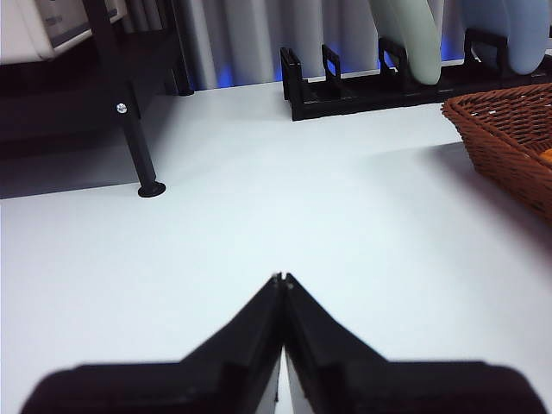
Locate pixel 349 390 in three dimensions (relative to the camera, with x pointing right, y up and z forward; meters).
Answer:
(0.009, -0.024, 0.052)

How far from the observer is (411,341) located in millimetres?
234

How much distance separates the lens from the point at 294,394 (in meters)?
0.103

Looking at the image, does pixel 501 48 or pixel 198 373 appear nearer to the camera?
pixel 198 373

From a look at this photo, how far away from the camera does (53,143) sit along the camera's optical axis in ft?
1.819

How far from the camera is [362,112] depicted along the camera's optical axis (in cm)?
56.5

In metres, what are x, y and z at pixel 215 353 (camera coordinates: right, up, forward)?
(-0.014, -0.030, 0.081)

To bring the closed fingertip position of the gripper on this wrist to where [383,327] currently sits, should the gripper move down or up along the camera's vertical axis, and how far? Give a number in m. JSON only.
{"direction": "down", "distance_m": 0.045}

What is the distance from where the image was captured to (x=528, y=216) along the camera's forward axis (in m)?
0.327

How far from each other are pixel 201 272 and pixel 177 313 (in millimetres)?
41

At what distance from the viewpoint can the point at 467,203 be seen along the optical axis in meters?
0.350

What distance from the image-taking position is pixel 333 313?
256 mm

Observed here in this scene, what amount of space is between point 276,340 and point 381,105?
1.696 feet

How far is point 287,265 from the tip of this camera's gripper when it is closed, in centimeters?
17.7

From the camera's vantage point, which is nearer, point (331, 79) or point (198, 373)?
point (198, 373)

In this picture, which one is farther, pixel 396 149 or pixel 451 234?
pixel 396 149

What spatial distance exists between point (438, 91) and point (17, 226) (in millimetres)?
546

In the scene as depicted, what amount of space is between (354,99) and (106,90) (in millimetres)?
340

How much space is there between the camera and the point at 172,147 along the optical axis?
0.516 metres

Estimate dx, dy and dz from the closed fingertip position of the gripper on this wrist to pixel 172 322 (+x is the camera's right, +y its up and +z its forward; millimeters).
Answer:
(-74, -46, 137)

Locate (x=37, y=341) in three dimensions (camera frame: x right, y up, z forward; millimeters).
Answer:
(-159, -87, 255)

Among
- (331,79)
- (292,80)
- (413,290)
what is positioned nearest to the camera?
(413,290)

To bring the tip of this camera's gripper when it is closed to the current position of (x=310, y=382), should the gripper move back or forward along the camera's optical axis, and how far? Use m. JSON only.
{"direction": "back", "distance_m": 0.045}

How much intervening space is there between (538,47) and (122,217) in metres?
0.566

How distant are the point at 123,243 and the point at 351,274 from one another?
0.196 metres

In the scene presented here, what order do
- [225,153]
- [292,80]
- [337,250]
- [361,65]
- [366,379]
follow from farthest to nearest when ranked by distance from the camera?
[361,65] > [292,80] > [225,153] > [337,250] > [366,379]

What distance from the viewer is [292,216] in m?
0.354
